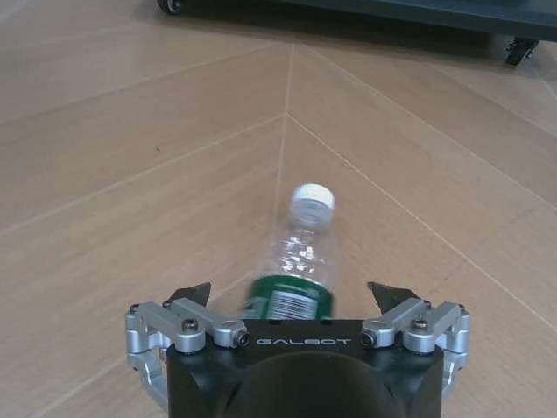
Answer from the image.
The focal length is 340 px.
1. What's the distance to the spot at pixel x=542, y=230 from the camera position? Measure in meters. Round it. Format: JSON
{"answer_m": 0.34}
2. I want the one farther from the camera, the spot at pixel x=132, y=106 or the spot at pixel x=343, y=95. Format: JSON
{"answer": "spot at pixel x=343, y=95"}
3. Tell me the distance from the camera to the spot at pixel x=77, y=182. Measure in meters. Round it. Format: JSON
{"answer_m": 0.31}
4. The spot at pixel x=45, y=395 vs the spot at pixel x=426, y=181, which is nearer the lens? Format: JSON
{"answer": "spot at pixel x=45, y=395"}
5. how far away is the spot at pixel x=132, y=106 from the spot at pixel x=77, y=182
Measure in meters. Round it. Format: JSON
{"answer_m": 0.12}
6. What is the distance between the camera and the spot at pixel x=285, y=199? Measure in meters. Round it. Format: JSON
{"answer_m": 0.33}
